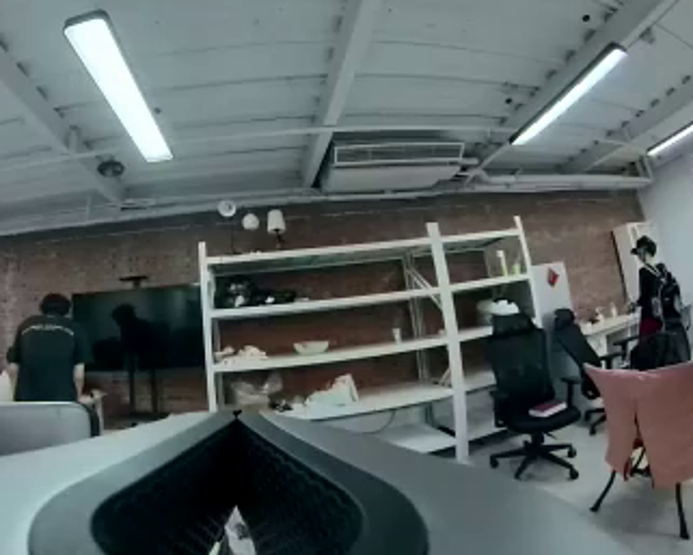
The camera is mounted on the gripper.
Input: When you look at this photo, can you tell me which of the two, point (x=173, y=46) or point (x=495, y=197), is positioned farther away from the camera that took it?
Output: Point (x=495, y=197).
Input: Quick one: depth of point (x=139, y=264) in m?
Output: 2.78 m.
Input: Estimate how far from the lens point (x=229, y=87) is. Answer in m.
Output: 1.88 m.
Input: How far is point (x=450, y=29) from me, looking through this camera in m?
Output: 1.79 m.
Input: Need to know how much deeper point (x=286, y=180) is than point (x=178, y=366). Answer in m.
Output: 1.04 m.
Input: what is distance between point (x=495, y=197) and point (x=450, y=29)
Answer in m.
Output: 2.49 m.
